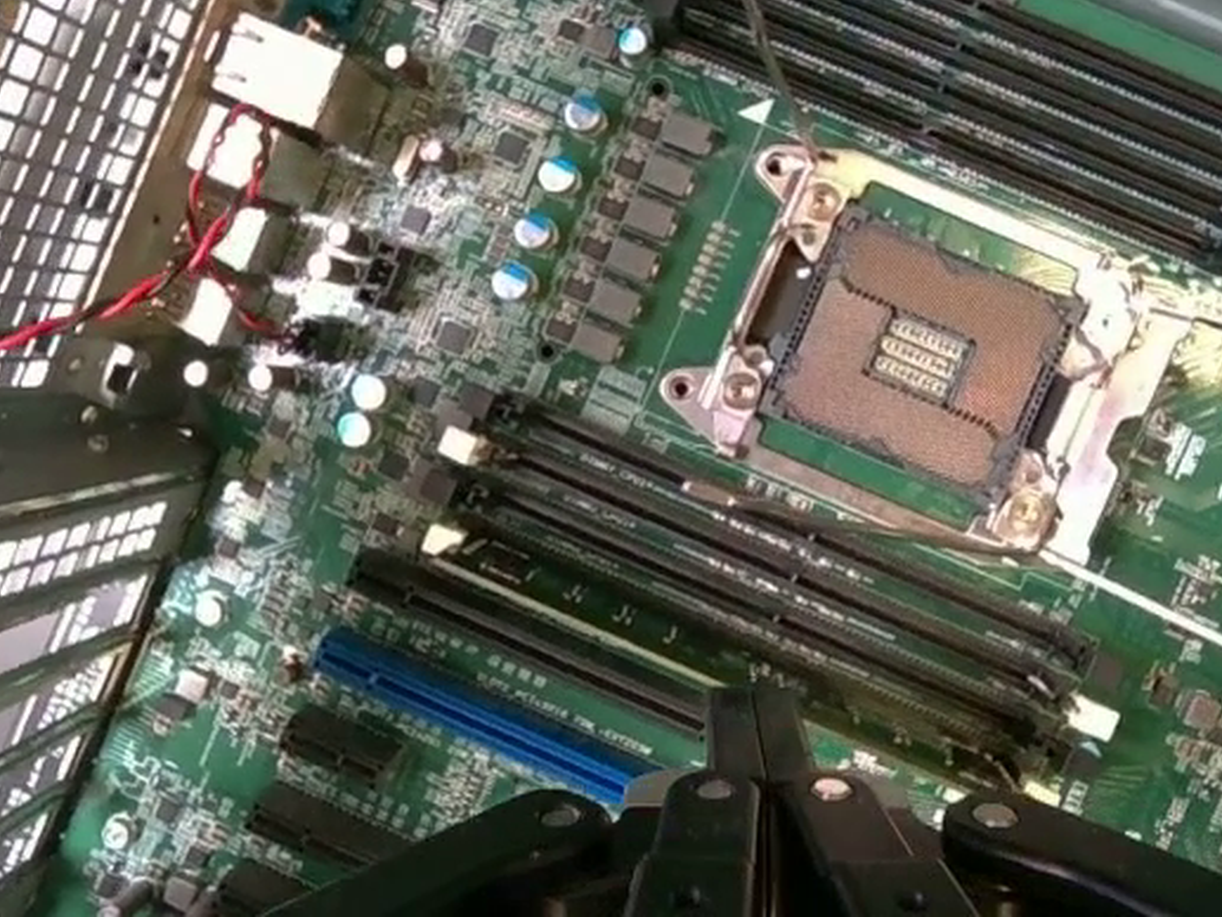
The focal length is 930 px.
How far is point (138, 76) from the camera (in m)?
0.176
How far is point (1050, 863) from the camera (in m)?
0.091
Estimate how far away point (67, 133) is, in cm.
16.4
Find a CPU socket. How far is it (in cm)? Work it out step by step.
Location: (989, 384)
Edge pixels: (751, 288), (1109, 437)
Size in pixels = √((1109 − 751)² + (437 − 288)²) = 388 px
Actual size ≈ 8.5 cm
Distance = focal length × actual size / size in pixels = 930 × 8.5 / 388 = 20.4 cm
